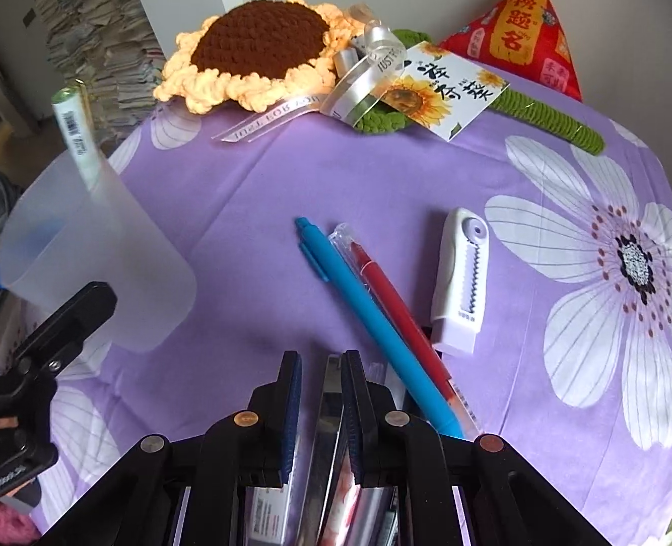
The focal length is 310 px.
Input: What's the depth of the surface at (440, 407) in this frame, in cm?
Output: 10.9 centimetres
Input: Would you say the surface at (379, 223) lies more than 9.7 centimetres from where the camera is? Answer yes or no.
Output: yes
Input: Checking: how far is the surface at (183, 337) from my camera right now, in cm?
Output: 15.5 centimetres
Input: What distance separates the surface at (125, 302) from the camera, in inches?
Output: 4.7 inches
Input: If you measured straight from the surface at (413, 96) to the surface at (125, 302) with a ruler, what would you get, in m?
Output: 0.221 metres
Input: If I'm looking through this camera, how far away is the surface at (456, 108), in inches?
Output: 7.4 inches
